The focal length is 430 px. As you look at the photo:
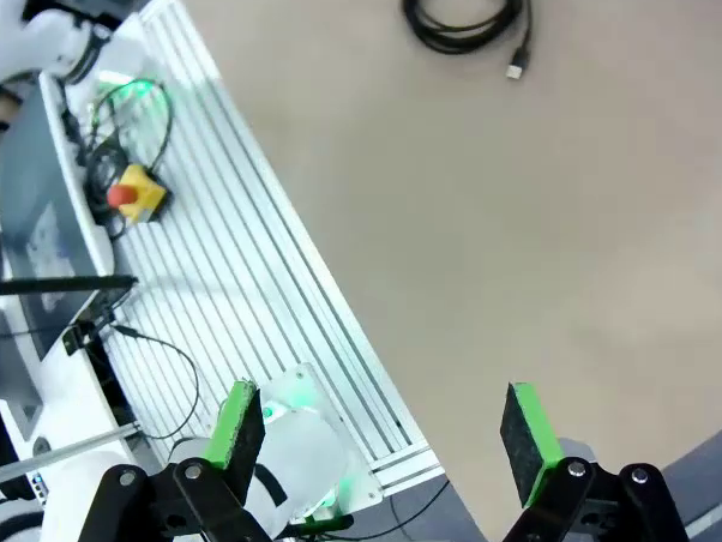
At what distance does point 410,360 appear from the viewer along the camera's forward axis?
16.84 inches

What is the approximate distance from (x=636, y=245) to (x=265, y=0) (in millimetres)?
517

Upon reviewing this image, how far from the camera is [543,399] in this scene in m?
0.39

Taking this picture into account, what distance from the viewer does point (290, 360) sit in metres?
0.64

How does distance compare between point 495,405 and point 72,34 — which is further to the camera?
point 72,34

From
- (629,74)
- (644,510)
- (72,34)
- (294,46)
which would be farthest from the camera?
(72,34)

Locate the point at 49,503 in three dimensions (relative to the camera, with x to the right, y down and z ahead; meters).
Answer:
(-0.269, 0.197, 0.261)

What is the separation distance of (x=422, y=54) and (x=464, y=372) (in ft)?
1.08

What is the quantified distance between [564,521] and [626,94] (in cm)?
42.0

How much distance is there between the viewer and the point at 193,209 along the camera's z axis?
0.69 metres

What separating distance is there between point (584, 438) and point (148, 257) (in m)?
0.74

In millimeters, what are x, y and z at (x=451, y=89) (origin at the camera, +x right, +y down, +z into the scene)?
(91, -184, 404)

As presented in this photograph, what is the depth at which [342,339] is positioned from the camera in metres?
0.61

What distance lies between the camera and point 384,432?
59.0 cm

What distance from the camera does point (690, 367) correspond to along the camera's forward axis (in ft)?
1.09

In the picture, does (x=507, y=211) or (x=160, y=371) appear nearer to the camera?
(x=507, y=211)

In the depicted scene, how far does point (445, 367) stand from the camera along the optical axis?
0.42 metres

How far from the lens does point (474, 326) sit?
40.7 cm

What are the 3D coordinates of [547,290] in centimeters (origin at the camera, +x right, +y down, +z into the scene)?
(17.6, 1.8, 38.3)

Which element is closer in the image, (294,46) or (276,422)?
(294,46)

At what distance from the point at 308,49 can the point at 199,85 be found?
0.34 m

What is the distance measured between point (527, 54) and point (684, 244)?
0.797 ft

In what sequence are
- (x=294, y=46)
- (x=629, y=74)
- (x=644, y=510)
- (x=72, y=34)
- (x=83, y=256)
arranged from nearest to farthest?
(x=644, y=510) → (x=629, y=74) → (x=294, y=46) → (x=72, y=34) → (x=83, y=256)
